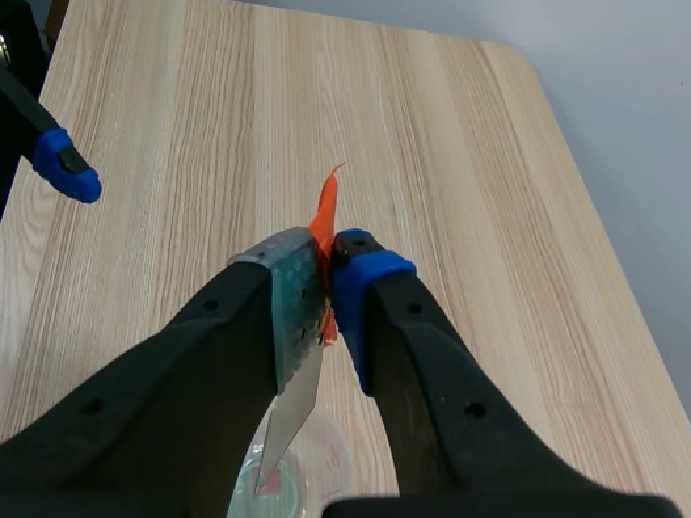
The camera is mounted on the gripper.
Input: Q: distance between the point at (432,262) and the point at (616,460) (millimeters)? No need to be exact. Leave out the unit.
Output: 236
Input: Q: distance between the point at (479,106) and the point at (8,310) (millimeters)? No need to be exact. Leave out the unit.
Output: 536
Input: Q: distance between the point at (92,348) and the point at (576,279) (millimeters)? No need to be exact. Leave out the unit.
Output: 451
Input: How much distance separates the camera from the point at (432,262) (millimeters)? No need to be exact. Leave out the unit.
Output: 496
